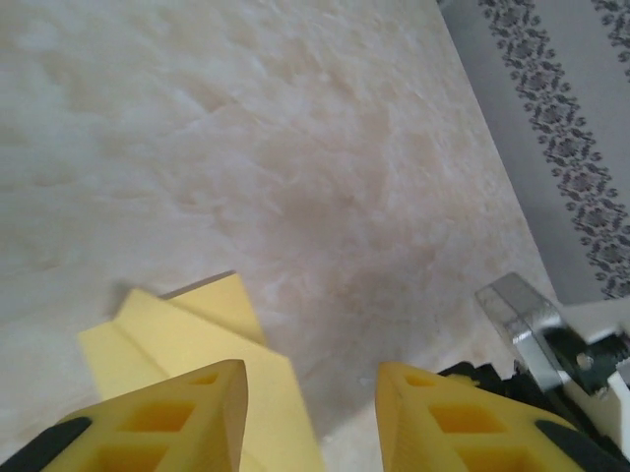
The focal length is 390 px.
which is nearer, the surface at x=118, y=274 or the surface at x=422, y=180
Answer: The surface at x=118, y=274.
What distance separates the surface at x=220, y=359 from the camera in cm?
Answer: About 22.0 cm.
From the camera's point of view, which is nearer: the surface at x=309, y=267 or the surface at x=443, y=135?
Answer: The surface at x=309, y=267.
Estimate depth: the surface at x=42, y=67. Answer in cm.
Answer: About 21.8 cm.
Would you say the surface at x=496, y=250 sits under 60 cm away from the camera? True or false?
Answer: True.
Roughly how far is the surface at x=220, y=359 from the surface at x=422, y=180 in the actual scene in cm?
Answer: About 31.4 cm.
